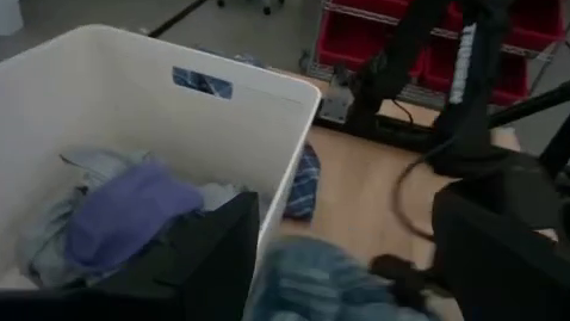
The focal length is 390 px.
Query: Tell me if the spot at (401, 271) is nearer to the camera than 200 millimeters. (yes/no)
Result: no
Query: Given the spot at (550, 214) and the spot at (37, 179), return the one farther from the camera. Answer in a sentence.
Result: That would be the spot at (37, 179).
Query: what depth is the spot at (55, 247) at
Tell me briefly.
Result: Roughly 401 millimeters.
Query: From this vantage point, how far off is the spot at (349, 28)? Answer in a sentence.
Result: That's 2008 millimeters.
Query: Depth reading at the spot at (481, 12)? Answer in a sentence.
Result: It's roughly 414 millimeters from the lens.
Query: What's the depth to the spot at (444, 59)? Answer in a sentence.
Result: It's about 2034 millimeters away.
